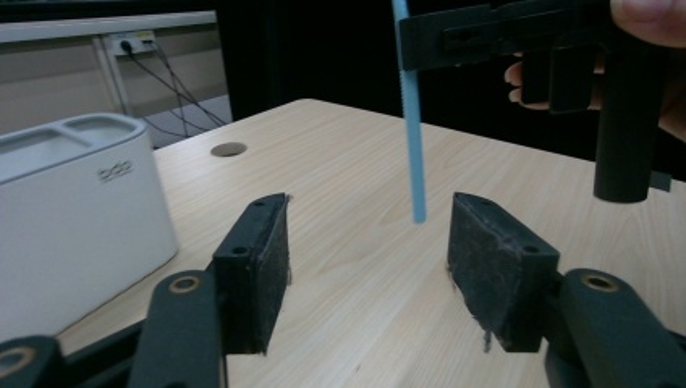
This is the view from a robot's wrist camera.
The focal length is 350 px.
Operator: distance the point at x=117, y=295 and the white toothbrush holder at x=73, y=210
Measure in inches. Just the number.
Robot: 3.1
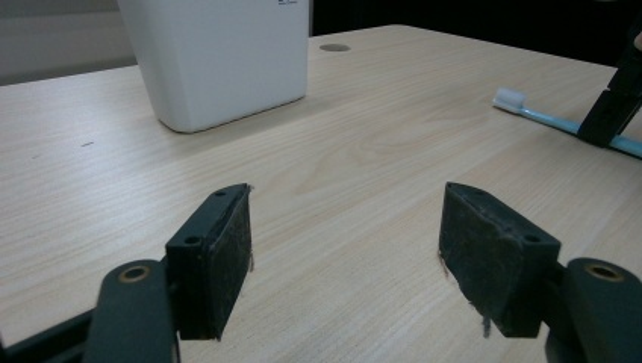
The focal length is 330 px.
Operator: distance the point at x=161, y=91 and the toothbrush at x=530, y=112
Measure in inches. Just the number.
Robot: 12.8
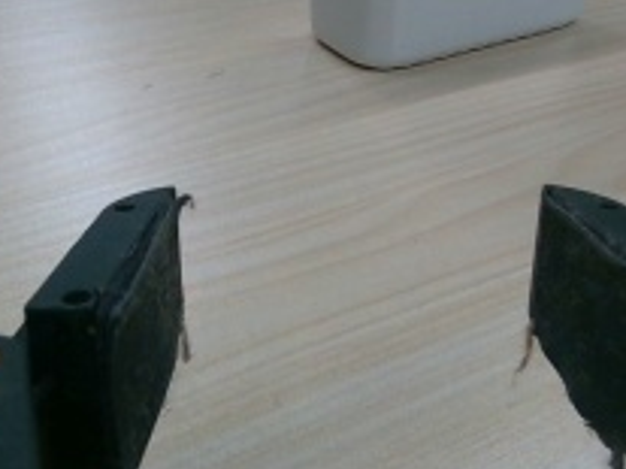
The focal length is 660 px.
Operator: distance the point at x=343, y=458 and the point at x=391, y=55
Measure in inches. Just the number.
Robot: 7.9
